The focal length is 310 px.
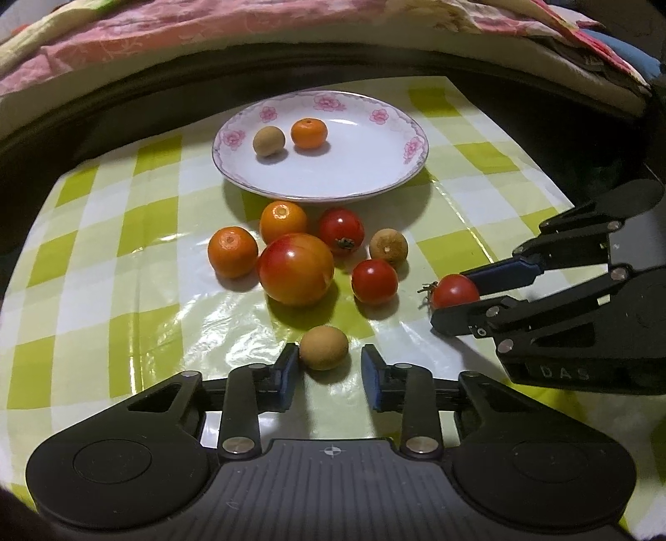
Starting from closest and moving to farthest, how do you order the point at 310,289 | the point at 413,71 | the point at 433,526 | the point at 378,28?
the point at 433,526 → the point at 310,289 → the point at 378,28 → the point at 413,71

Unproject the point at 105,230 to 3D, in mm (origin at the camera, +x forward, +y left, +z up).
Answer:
(219, 201, 45)

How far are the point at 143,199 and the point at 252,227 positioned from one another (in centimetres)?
12.1

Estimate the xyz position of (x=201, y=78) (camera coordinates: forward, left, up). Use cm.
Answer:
(27.8, 15.0, 23.3)

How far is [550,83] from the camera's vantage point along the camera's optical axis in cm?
35.3

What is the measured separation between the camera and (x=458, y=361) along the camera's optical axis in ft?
0.56

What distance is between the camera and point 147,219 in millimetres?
227

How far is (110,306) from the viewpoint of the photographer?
0.18 metres

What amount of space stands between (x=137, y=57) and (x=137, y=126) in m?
0.09

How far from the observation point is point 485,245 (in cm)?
21.9

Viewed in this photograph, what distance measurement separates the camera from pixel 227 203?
239 mm

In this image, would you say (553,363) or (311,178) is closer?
(553,363)

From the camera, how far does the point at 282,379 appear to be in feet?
0.37

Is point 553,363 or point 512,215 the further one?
point 512,215

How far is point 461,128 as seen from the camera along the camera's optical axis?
317 mm

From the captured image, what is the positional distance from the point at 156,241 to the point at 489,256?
0.26 meters

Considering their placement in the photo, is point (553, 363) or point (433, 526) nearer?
point (433, 526)

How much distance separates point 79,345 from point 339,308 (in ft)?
0.60

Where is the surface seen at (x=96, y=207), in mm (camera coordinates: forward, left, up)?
(236, 232, 72)

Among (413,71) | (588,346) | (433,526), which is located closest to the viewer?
(433,526)

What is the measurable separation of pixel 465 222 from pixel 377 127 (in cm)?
13.3

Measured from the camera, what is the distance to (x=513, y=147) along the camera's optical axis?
0.997 ft

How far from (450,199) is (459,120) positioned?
162mm
